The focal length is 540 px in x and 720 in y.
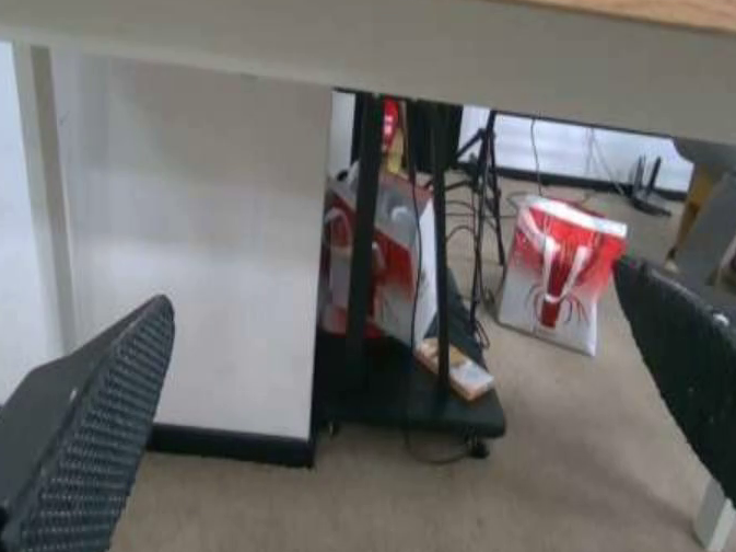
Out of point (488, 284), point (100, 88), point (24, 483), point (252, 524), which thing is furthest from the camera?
point (488, 284)

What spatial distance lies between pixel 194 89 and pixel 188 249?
0.212m

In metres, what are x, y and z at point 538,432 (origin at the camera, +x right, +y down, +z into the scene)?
(0.403, 0.276, 1.277)

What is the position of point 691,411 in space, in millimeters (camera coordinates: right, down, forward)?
(57, 18, 95)

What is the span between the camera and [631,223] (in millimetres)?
2725

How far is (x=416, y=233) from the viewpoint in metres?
1.105

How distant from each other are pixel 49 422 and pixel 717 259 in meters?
2.119

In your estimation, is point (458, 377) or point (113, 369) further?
point (458, 377)

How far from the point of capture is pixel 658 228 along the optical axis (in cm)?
275.0

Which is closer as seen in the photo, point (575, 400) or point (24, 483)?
point (24, 483)

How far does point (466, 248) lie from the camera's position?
2.068 meters

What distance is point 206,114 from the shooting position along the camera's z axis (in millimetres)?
858

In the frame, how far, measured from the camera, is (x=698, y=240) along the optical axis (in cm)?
183.5

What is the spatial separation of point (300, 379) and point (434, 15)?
0.830 meters

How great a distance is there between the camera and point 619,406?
1.410 m

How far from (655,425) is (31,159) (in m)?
1.421

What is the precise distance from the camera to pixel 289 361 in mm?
1009
